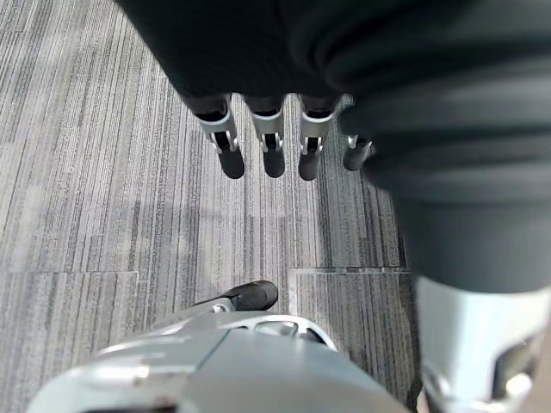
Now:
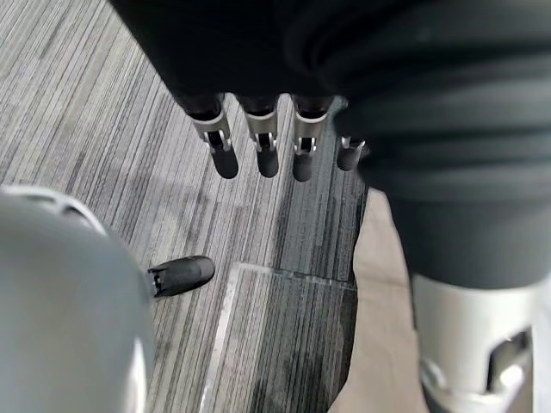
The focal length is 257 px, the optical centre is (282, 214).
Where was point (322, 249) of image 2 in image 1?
[368, 239]
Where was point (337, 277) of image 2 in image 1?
[388, 264]
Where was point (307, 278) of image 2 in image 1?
[360, 270]
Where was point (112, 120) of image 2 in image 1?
[154, 165]
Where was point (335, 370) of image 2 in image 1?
[407, 353]
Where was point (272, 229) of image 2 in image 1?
[316, 231]
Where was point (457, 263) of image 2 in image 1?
on the gripper
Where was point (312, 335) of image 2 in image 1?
[378, 324]
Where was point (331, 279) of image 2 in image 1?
[382, 267]
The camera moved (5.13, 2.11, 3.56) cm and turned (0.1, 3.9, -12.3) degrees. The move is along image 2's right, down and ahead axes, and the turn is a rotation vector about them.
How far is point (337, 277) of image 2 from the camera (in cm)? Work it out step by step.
Match in image 1: (388, 264)
Lens distortion: small
Corrected for the turn = (388, 264) rotated by (-0.1, -3.9, 12.3) degrees = (356, 282)
Parallax in x = 356 - 337 = 19 px
Pixels from centre = 356 - 282 = 74 px
Depth = (focal length × move right - pixels from centre × move ahead) / parallax = (257 × 5.13 - 74 × 3.56) / 19 = (1318.41 - 263.44) / 19 = 1054.97 / 19 = 55.5 cm
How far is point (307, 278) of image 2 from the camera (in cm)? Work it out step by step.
Match in image 1: (360, 270)
Lens distortion: small
Corrected for the turn = (360, 270) rotated by (-0.1, -3.9, 12.3) degrees = (328, 283)
Parallax in x = 328 - 307 = 21 px
Pixels from centre = 328 - 282 = 46 px
Depth = (focal length × move right - pixels from centre × move ahead) / parallax = (257 × 5.13 - 46 × 3.56) / 21 = (1318.41 - 163.76) / 21 = 1154.65 / 21 = 55.0 cm
